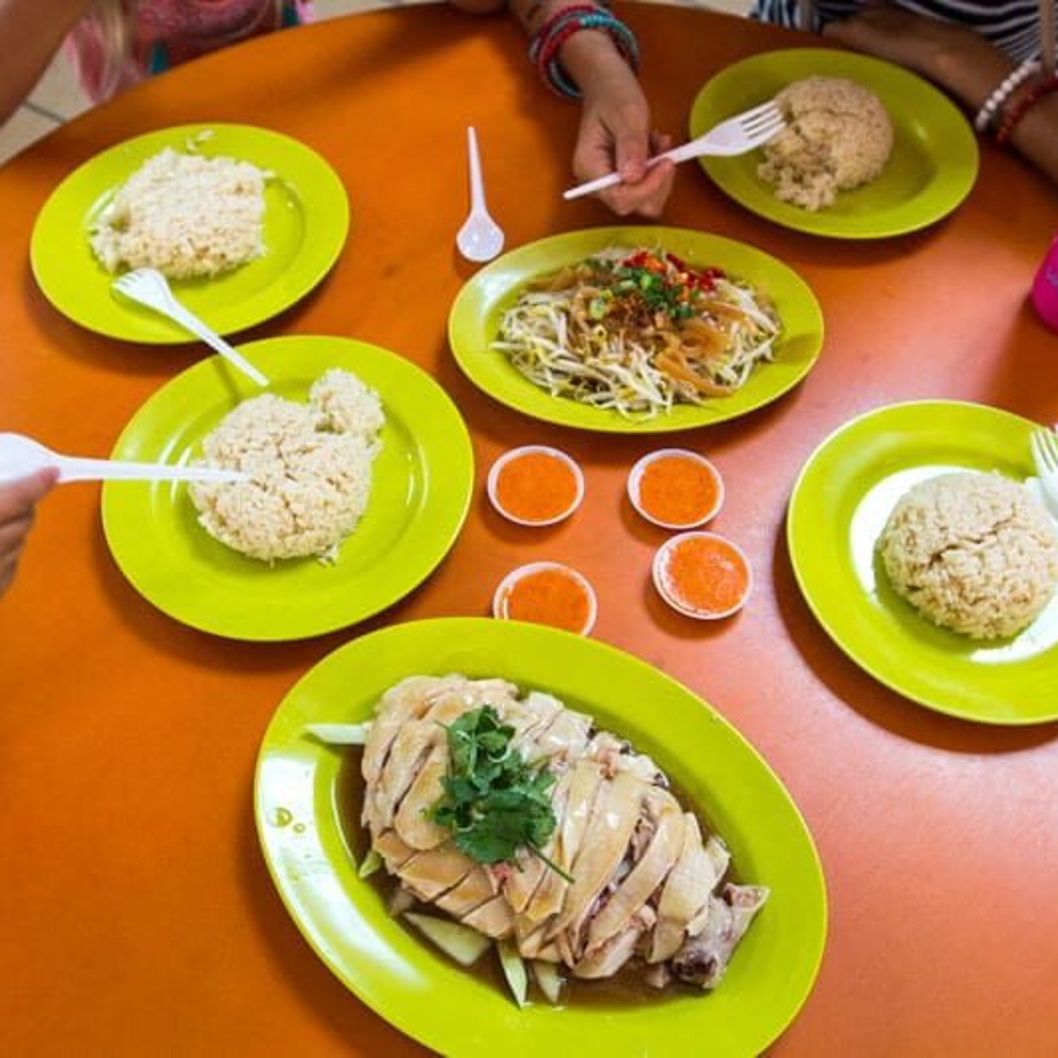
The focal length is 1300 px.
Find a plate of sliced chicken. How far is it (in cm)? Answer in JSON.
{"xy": [536, 844], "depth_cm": 62.2}
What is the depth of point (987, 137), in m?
0.977
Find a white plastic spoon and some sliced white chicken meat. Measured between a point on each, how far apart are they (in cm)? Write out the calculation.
White plastic spoon: at (32, 457), depth: about 68.6 cm
Sliced white chicken meat: at (588, 854), depth: about 62.8 cm
Difference across the image: about 35.0 cm
Depth difference = 68.6 - 62.8 = 5.8 cm
Distance = sqrt(difference across the image^2 + depth difference^2) = sqrt(35.0^2 + 5.8^2) = 35.5 cm
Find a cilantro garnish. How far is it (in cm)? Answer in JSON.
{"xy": [493, 793], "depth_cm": 61.7}
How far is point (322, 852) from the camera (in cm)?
65.8
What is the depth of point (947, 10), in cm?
106.7
